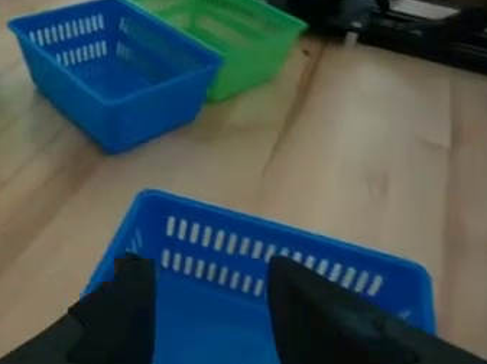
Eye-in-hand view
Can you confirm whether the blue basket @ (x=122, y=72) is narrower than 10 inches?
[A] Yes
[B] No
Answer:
[A] Yes
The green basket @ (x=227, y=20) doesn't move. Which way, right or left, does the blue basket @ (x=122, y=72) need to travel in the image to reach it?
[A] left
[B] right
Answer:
[B] right
